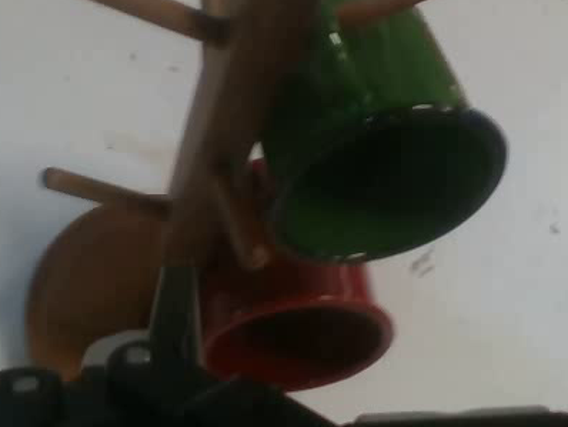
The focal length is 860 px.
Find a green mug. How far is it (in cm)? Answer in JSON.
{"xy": [380, 154], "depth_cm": 36.3}
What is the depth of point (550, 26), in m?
0.717
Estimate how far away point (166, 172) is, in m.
0.564
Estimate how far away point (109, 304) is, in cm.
48.7
